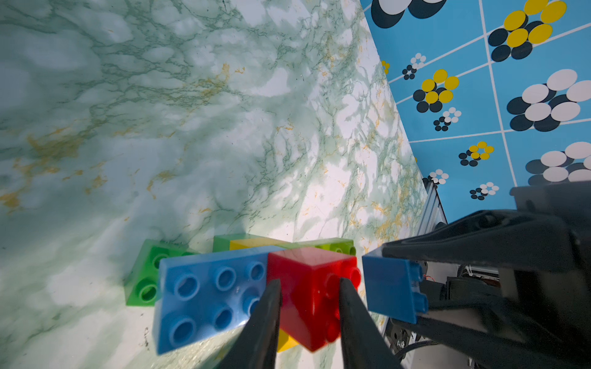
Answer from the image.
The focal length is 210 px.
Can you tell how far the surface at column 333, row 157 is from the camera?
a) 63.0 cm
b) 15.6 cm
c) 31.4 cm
c)
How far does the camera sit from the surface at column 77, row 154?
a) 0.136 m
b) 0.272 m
a)
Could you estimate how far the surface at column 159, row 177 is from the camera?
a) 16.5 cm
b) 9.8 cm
a)
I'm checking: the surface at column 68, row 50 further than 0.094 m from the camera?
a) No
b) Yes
b)
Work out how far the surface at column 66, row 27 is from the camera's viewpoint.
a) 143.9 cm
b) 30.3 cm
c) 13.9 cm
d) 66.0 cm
c)
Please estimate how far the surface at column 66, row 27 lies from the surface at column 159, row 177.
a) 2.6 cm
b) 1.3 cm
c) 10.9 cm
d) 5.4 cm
c)
